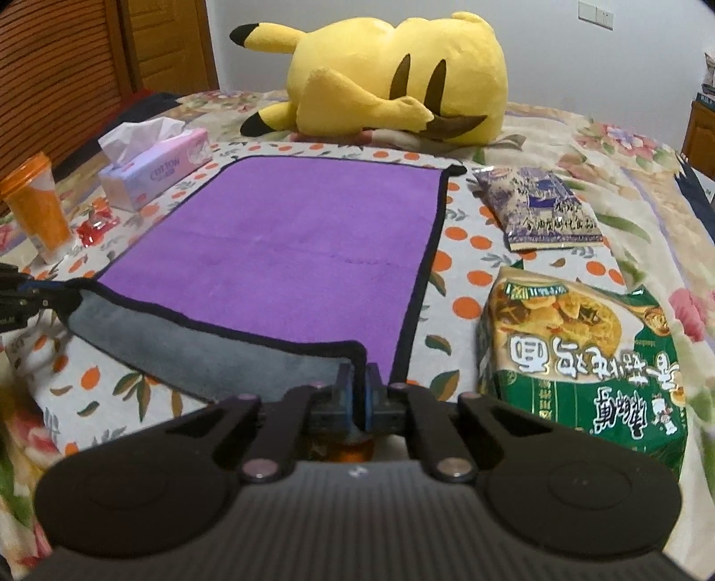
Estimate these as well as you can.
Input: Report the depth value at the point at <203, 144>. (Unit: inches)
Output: 16.4 inches
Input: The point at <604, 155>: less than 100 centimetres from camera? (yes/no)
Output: yes
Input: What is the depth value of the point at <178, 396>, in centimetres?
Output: 17.6 centimetres
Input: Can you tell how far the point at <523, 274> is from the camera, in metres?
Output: 0.183 metres
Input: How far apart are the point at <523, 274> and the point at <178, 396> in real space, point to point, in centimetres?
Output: 22.5 centimetres
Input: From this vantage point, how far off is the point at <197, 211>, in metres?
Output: 0.326 metres
